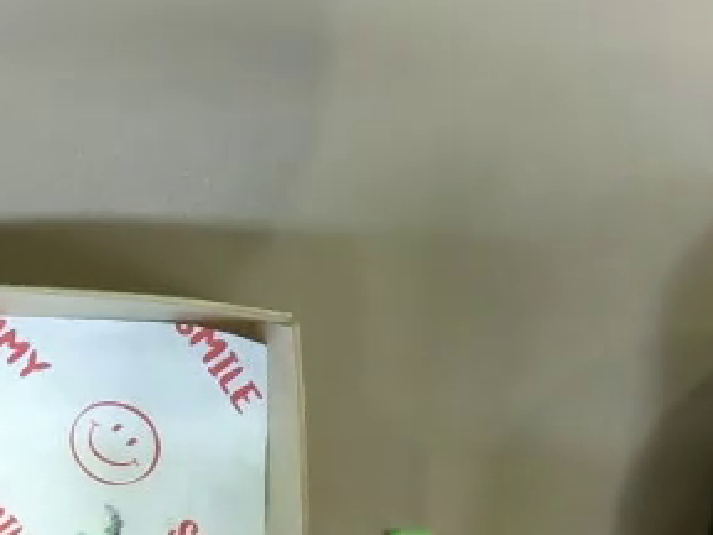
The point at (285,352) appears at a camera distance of 150 mm.
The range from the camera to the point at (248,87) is 148 mm.
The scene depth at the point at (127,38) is 146 mm.
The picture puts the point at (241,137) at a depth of 150 mm.
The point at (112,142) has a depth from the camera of 149 mm.
